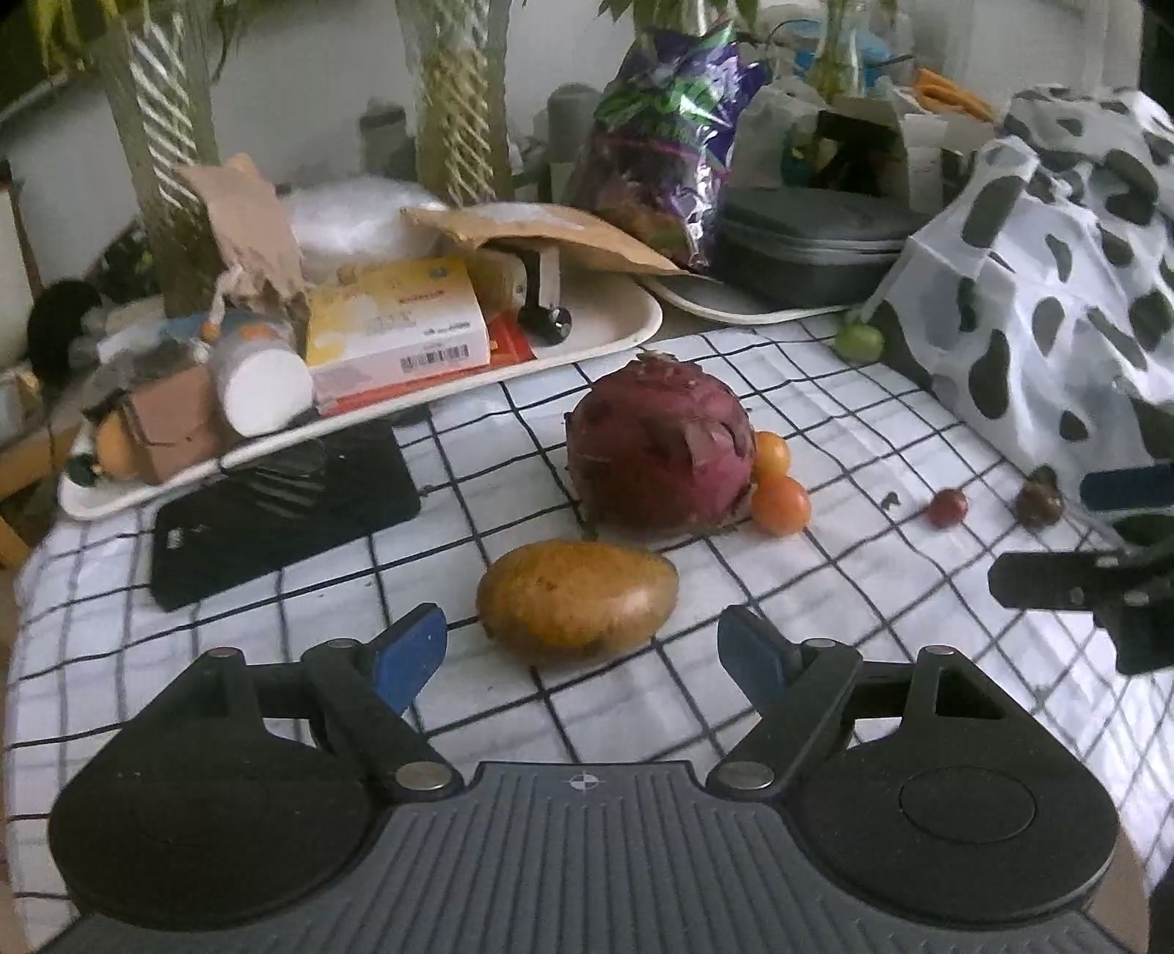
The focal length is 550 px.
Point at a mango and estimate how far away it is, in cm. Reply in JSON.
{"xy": [578, 599], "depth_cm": 18.0}
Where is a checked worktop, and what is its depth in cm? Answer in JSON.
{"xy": [844, 617], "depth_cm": 21.0}
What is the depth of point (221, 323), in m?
0.253
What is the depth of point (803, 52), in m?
0.710
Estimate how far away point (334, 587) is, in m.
0.218
